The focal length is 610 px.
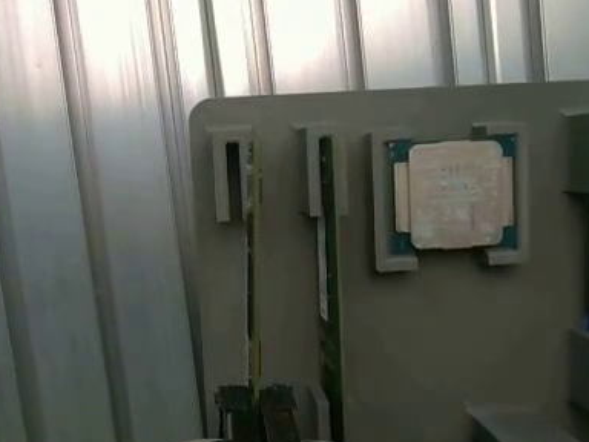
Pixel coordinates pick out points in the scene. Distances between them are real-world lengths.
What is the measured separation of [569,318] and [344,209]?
0.384 feet

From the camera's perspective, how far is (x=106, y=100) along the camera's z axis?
0.826 ft

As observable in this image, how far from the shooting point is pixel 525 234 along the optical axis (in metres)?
0.259

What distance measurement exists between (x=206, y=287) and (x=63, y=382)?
0.258 feet

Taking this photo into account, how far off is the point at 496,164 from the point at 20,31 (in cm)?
20.5

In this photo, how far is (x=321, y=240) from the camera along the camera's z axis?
0.247 m

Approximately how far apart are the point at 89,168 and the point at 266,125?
79 millimetres

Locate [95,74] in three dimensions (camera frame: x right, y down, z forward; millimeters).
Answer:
(-85, -63, 250)

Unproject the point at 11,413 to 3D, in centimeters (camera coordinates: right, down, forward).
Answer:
(-12.7, 8.7, 25.8)

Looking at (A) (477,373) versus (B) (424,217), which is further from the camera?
(A) (477,373)

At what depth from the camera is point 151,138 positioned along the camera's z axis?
0.839 feet

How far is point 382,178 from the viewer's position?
24.9 centimetres

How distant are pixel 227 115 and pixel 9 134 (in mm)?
95

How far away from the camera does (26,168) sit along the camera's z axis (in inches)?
9.83

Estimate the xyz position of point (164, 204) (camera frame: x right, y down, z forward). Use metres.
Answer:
(-0.056, -0.007, 0.259)

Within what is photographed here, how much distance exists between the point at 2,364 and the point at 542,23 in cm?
28.0

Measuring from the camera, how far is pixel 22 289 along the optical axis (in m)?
0.254

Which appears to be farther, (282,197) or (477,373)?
(477,373)

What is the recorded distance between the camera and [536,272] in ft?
0.896

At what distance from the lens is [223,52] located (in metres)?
0.256
